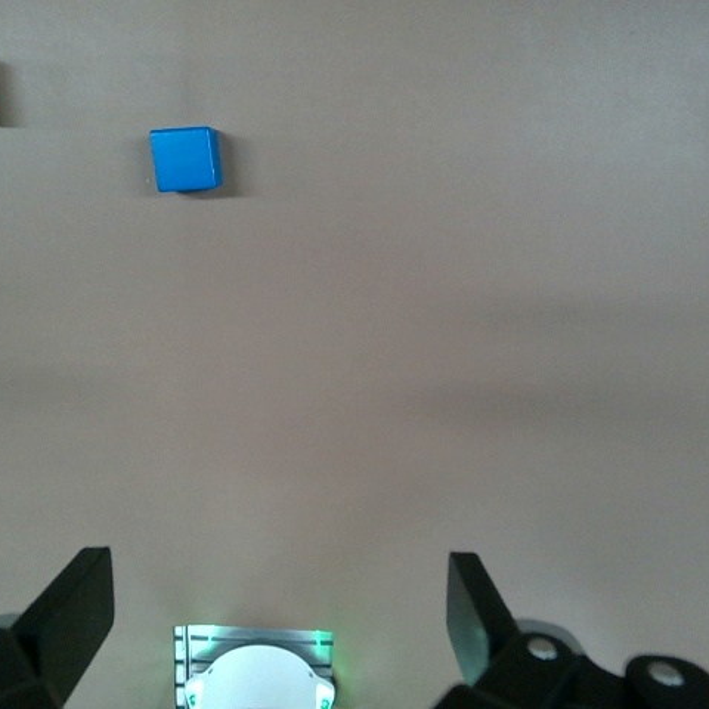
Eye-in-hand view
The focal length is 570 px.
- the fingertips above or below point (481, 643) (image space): above
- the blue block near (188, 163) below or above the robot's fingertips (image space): above
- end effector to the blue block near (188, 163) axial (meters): 0.340
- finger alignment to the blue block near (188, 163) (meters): left: 0.100 / up: 0.185
